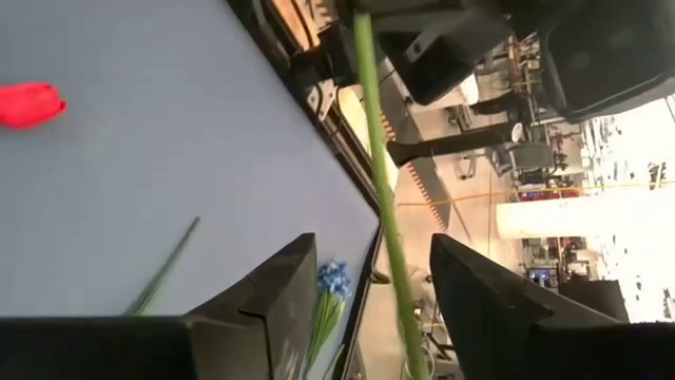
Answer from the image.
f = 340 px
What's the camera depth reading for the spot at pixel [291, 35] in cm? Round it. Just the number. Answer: 57
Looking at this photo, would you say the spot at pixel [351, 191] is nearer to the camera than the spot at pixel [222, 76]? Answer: no
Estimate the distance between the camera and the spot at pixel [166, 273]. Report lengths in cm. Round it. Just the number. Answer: 37
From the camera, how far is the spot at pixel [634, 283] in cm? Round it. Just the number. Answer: 423
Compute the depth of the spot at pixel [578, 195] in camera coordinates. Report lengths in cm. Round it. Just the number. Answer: 475
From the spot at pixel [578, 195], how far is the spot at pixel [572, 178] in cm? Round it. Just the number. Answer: 25
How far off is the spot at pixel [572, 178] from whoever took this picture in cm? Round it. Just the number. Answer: 482
